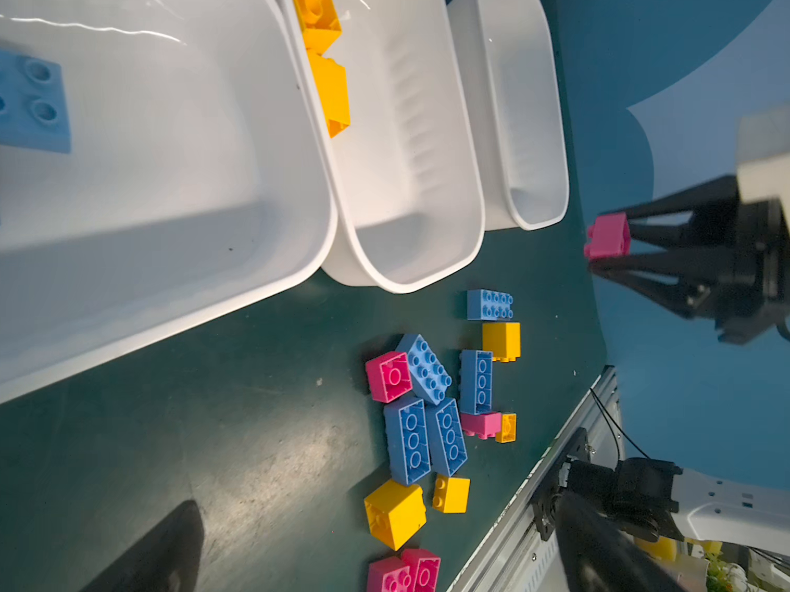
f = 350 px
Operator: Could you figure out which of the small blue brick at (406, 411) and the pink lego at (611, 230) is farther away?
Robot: The small blue brick is the farther one.
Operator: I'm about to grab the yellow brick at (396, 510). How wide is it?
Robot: Around 5.3 cm, I'd say.
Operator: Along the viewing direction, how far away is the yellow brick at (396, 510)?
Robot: Depth: 28.0 cm.
